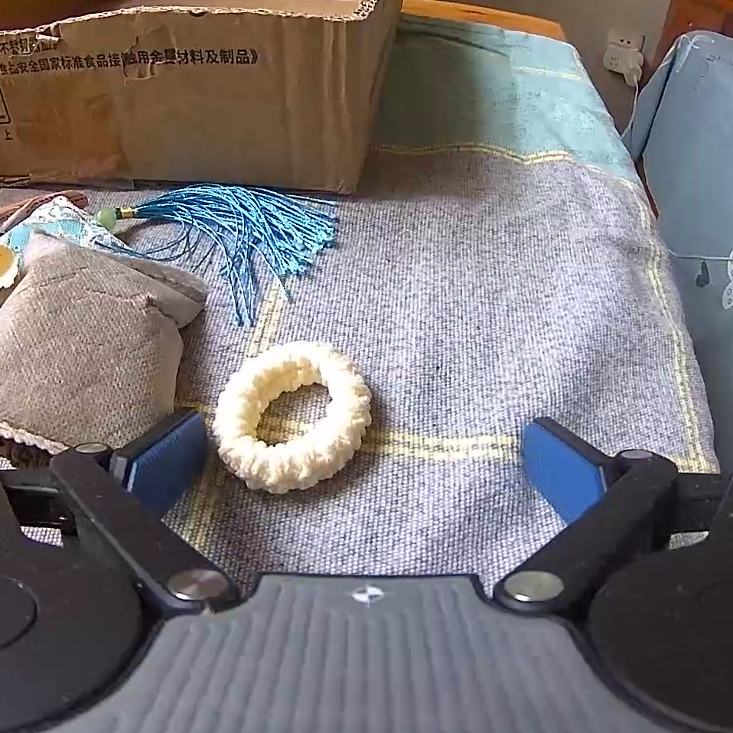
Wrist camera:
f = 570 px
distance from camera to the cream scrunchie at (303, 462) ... 14.2 centimetres
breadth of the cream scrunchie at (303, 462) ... 4.5 centimetres
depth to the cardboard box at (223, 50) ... 18.4 centimetres
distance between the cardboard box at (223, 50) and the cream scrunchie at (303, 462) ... 13.9 centimetres
